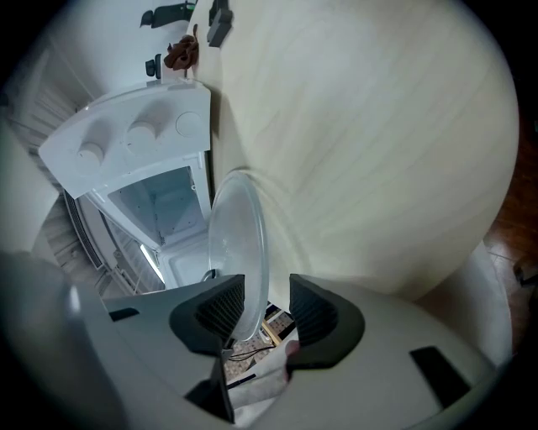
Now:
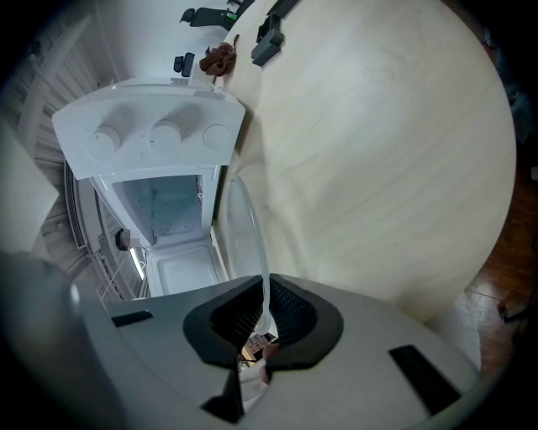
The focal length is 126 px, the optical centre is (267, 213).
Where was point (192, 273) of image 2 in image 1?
[203, 264]
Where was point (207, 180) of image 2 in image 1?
[195, 171]
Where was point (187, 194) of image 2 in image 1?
[184, 190]
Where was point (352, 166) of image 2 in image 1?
[313, 110]
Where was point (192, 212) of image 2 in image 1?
[193, 206]
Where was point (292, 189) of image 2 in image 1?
[266, 154]
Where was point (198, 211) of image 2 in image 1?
[197, 204]
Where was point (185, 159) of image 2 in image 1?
[165, 153]
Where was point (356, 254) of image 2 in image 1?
[340, 207]
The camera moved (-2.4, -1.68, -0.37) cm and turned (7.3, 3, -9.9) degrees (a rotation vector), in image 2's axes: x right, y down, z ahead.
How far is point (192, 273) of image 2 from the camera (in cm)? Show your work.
In image 1: (203, 264)
Lens distortion: too large to triangulate
Estimated depth ≈ 36.0 cm
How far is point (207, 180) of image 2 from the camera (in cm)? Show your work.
In image 1: (195, 171)
Lens distortion: too large to triangulate
Estimated depth ≈ 24.8 cm
